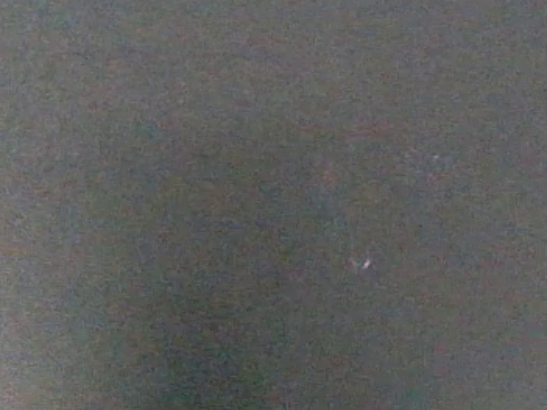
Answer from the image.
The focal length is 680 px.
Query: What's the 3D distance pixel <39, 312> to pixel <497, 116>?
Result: Roughly 8.1 centimetres in a straight line.
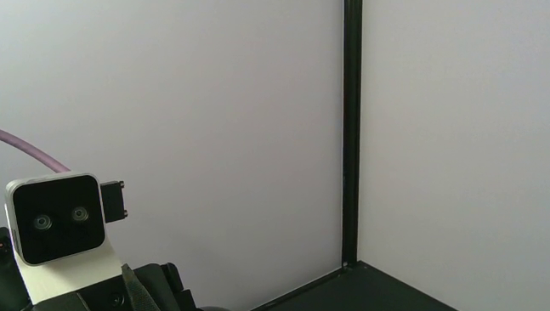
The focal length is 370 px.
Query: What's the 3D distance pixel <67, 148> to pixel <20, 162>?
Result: Roughly 6.9 centimetres in a straight line.
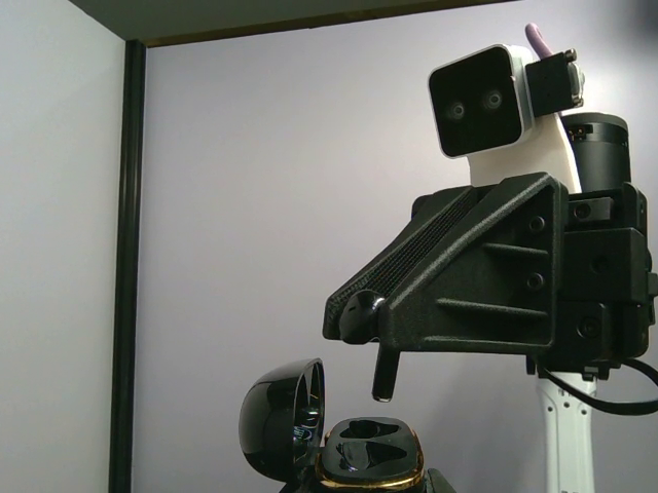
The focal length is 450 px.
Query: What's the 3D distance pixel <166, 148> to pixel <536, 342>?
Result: Roughly 92.9 centimetres in a straight line.
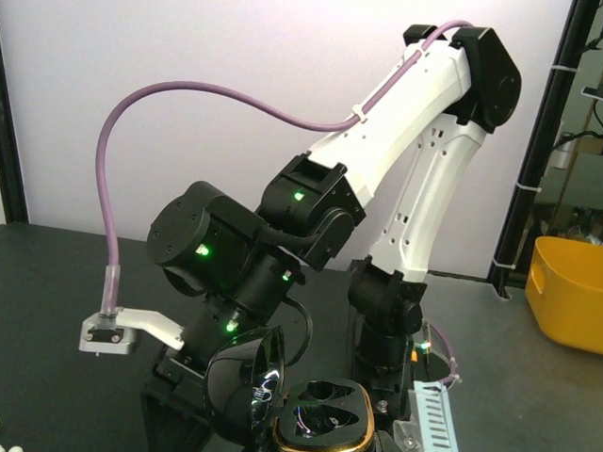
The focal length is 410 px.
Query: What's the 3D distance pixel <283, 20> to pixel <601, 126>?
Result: Roughly 62.3 centimetres in a straight line.
